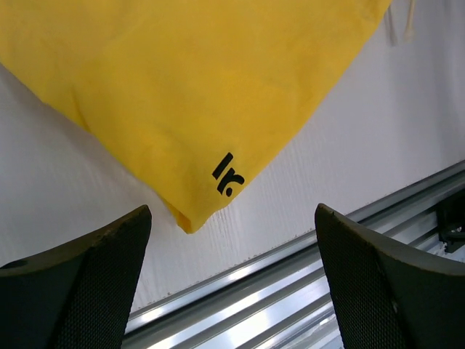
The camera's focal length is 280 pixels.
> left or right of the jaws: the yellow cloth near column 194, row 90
Left, that's it.
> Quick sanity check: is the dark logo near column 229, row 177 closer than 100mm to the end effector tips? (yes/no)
yes
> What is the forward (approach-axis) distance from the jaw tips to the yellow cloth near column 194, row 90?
Close to 3.4in.
